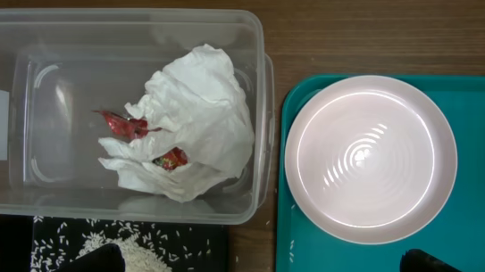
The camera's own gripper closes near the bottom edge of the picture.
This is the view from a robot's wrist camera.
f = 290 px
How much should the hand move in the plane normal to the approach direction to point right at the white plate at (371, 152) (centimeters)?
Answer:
12.4 centimeters right, then 6.9 centimeters down
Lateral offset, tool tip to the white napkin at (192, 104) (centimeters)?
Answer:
7.9 centimeters left
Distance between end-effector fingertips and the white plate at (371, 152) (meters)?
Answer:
0.270 meters
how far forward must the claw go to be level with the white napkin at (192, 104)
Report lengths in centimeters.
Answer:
24.6 centimeters
